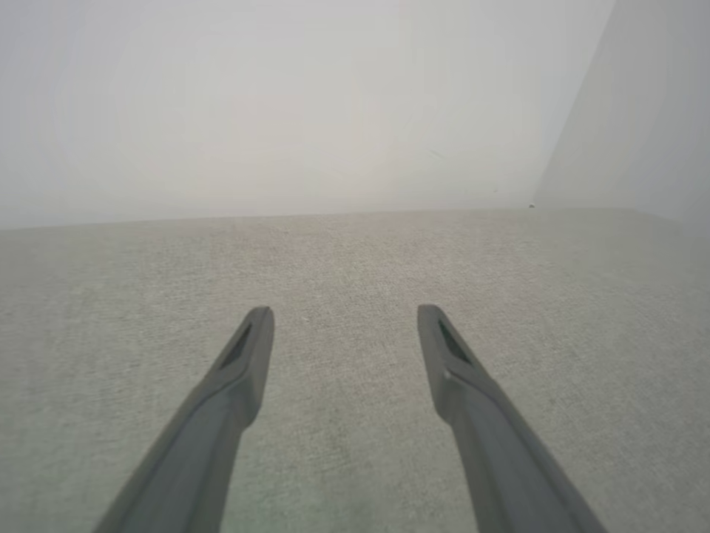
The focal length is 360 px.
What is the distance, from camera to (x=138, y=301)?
0.724ft

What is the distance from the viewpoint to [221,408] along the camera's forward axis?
7.2 centimetres

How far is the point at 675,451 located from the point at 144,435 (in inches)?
10.55

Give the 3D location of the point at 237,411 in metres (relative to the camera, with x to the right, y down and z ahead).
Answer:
(-0.025, 0.032, 0.076)

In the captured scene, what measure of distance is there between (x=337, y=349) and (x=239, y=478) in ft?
0.275

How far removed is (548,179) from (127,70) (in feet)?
2.352

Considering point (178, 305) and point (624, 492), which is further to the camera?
point (178, 305)

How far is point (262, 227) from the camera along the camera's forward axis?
0.331 metres

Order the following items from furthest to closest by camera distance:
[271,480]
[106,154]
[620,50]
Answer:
[620,50] → [106,154] → [271,480]

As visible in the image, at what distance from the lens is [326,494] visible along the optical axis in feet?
0.470

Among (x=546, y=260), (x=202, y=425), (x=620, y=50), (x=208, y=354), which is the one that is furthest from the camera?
(x=620, y=50)

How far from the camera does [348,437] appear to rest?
165mm

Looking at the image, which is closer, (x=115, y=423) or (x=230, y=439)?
(x=230, y=439)

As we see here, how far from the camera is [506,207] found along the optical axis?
711 mm

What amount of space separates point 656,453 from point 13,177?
2.112 feet

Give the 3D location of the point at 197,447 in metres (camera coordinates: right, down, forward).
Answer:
(-0.029, 0.033, 0.064)

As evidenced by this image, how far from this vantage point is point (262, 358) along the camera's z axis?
91 millimetres

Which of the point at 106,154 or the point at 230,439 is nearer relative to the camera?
the point at 230,439

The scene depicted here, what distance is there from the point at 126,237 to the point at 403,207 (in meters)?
0.436

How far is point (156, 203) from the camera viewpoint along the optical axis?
485 millimetres

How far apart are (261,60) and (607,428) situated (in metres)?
0.490

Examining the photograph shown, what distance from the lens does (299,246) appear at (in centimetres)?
30.3

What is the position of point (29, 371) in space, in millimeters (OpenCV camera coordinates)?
(-162, 52, 170)
